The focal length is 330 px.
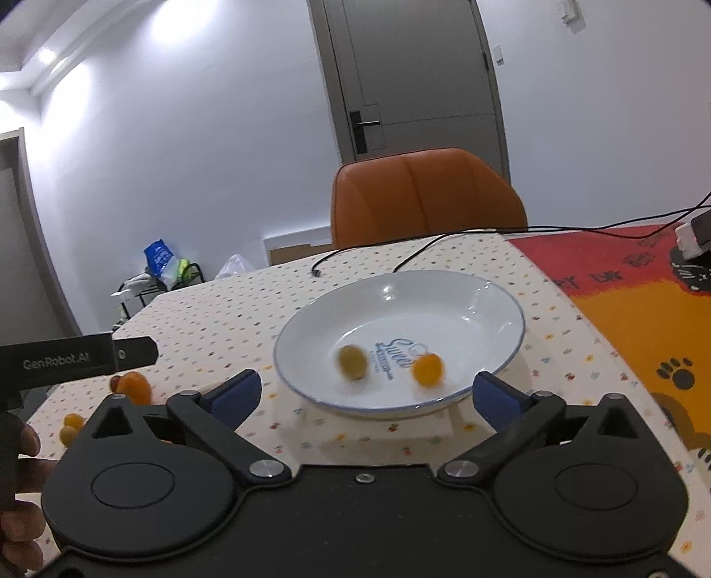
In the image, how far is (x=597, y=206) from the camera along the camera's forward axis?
0.88 meters

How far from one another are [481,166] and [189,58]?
1.79m

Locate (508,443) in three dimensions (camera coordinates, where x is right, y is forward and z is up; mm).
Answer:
(32, 64, -33)

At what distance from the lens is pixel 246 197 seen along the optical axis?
67.22 inches

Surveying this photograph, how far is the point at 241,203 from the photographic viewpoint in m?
1.72

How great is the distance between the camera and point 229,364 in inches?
12.88

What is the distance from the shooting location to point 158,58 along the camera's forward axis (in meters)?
1.34

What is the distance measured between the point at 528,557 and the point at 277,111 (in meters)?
1.85

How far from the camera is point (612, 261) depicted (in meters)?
0.38

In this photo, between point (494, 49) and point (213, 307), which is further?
point (494, 49)

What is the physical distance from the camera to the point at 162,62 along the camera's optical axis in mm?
1353

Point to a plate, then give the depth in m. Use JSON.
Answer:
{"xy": [489, 294], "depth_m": 0.293}

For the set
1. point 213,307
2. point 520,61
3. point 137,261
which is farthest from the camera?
point 137,261

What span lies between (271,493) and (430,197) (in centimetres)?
76.0

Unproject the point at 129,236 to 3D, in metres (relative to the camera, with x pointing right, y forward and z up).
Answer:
(-1.591, 1.809, 0.388)

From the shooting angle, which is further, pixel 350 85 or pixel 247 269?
pixel 247 269

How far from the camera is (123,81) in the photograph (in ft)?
4.52

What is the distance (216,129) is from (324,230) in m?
0.85
